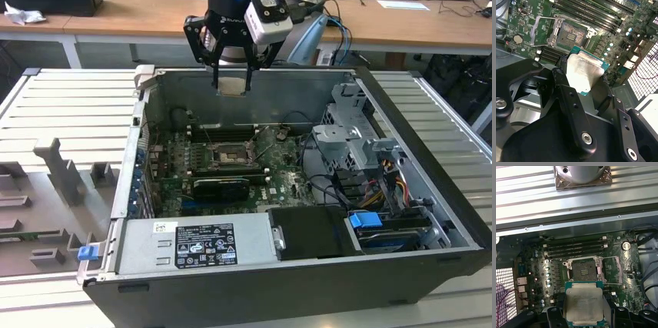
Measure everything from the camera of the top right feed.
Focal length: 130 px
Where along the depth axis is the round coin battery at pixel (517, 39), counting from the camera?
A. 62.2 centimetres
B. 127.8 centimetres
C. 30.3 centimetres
C.
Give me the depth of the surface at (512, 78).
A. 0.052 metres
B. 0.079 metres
B.
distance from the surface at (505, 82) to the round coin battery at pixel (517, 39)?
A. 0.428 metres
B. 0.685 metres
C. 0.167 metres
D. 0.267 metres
D.
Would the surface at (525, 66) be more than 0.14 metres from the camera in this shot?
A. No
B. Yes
A.
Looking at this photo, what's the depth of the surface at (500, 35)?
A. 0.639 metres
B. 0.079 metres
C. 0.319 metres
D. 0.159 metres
C.
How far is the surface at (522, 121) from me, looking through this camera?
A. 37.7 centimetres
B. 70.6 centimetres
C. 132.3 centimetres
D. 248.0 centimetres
A.
